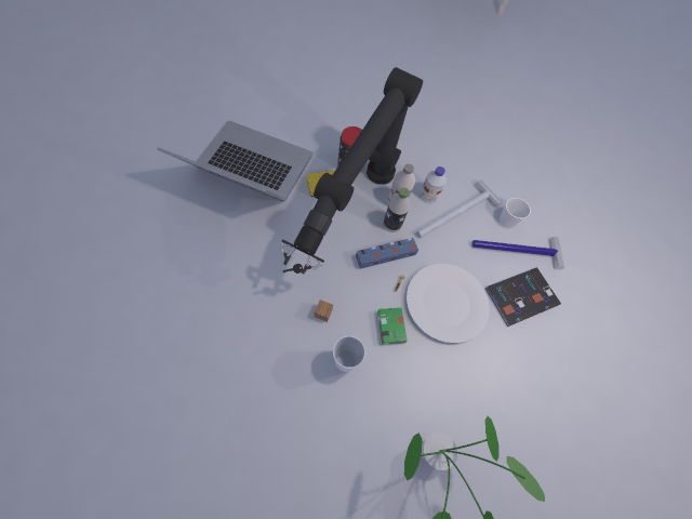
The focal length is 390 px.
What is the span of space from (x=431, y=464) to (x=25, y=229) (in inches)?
52.24

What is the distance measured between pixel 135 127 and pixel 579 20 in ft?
6.867

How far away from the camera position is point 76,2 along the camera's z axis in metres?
1.666

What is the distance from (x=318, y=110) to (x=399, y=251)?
67.5 centimetres

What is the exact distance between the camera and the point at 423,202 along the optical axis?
4.444ft

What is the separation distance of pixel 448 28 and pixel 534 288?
1.298m

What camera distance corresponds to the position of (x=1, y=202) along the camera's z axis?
121.6 cm

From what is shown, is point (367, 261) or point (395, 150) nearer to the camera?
point (367, 261)

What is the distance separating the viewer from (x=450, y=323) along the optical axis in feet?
3.808

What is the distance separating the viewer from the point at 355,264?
1.226m

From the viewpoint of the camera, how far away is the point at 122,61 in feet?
5.037

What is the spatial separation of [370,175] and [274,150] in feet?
1.154

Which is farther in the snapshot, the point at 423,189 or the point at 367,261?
the point at 423,189

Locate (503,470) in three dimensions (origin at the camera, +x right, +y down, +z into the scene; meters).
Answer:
(0.401, 0.539, 1.000)

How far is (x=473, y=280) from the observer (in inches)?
48.01

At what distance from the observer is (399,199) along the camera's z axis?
1157 millimetres

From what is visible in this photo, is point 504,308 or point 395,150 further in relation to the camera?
point 395,150

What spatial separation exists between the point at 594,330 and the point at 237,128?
4.457ft

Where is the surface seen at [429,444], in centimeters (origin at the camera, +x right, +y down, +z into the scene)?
(20.1, 44.6, 94.3)

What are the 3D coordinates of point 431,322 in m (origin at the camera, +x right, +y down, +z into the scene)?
(0.253, 0.186, 1.153)

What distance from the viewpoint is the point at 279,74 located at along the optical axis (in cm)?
157.8
